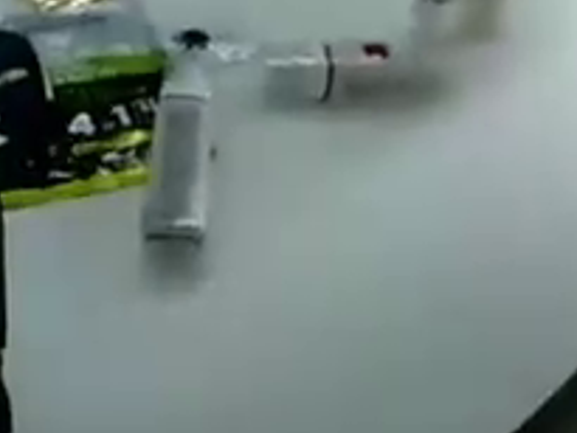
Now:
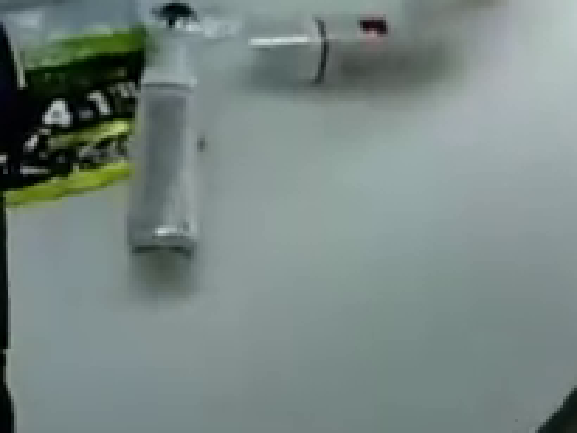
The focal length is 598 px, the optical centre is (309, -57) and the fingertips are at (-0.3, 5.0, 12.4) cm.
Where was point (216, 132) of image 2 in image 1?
[228, 143]
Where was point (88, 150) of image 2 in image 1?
[111, 156]
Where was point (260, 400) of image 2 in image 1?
[260, 385]
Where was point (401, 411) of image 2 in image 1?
[395, 399]
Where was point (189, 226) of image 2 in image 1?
[200, 220]
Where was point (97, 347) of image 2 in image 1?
[108, 336]
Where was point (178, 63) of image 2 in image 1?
[194, 79]
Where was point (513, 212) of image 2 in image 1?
[508, 222]
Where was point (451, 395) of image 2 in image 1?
[445, 384]
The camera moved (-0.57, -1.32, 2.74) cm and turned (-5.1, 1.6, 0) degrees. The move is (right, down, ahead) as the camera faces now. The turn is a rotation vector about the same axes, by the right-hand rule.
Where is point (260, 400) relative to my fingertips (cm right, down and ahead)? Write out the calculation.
In image 1: (260, 385)
Lens distortion: too large to triangulate
Depth ~ 16.8 cm
Right of the camera ~ -1.8 cm
Down from the camera ~ 16.5 cm
Offset = (right, down, depth) - fingertips = (-1.8, 16.5, 16.8) - (-0.3, 5.0, 12.4) = (-1.5, 11.5, 4.4) cm
Would the fingertips close on that exact spot? no
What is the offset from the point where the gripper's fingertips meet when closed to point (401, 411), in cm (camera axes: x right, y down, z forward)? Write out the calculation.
In image 1: (395, 399)
Lens distortion: too large to triangulate
Depth ~ 16.9 cm
Right of the camera ~ 3.4 cm
Down from the camera ~ 17.4 cm
Offset = (right, down, depth) - fingertips = (3.4, 17.4, 16.9) - (-0.3, 5.0, 12.4) = (3.7, 12.4, 4.5) cm
Would the fingertips close on that exact spot? no
